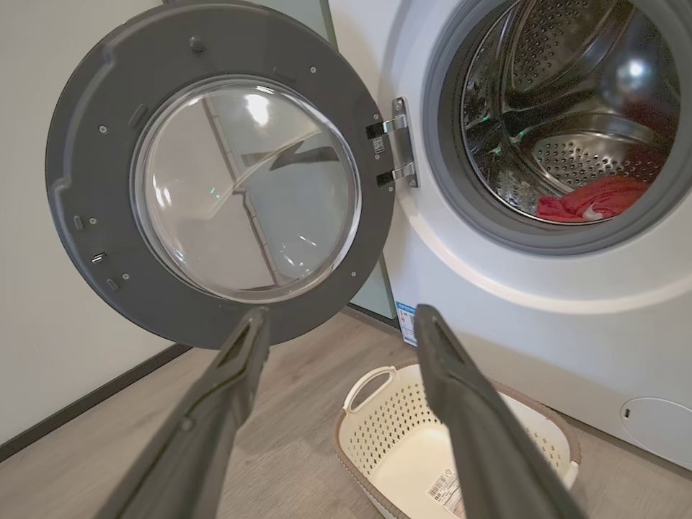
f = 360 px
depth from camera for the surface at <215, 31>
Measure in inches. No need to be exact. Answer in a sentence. The camera's distance to the surface at <215, 31> comes out to 15 in.
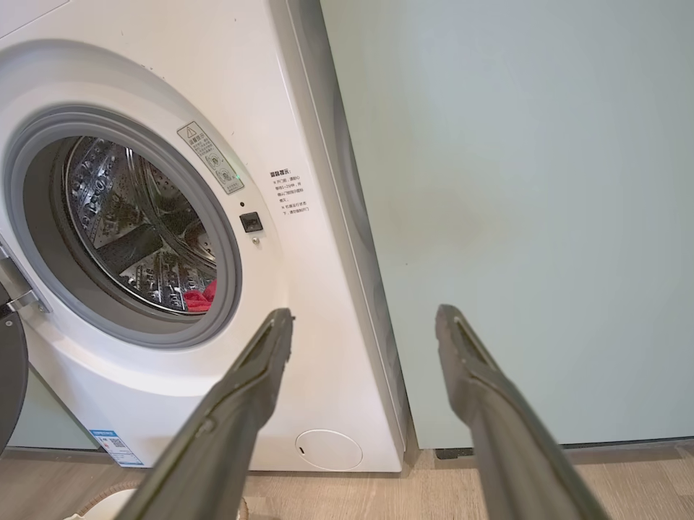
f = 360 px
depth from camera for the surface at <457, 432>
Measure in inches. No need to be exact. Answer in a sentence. The camera's distance to the surface at <457, 432> comes out to 20 in.
